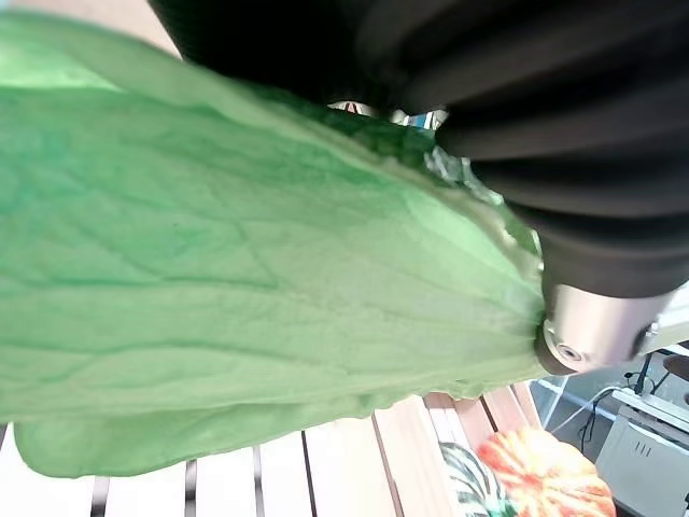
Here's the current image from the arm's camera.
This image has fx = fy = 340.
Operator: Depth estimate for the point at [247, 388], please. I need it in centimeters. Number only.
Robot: 8.6
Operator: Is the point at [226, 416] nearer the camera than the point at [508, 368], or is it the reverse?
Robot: point at [226, 416]
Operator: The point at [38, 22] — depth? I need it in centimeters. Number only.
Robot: 6.2
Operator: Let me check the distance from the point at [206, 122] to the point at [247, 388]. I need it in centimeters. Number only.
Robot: 6.4
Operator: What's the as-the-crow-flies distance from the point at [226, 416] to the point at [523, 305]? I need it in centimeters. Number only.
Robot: 9.2
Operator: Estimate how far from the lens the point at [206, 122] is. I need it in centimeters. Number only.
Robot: 7.5
